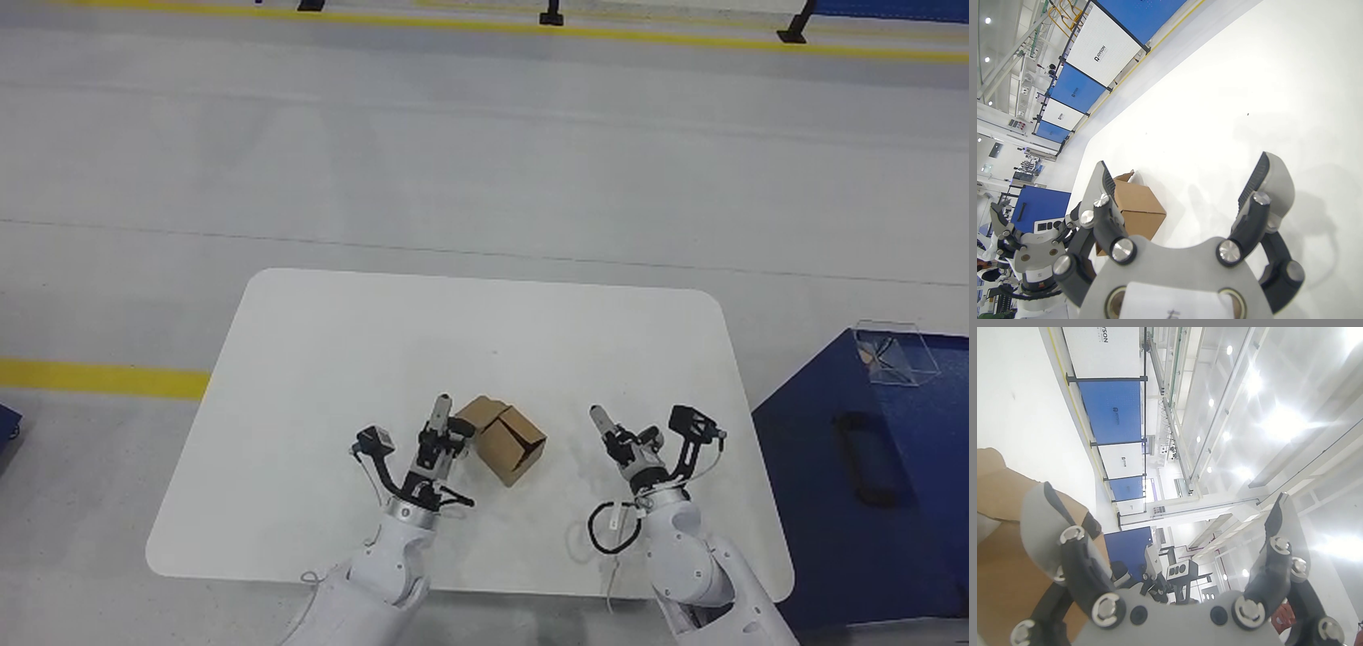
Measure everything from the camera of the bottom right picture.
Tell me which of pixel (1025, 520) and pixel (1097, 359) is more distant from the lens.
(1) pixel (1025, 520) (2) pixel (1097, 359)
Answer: (2)
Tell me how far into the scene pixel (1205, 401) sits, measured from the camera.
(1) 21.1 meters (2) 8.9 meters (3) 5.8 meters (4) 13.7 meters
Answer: (3)
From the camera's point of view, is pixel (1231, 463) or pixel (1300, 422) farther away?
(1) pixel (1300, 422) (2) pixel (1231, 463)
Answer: (2)
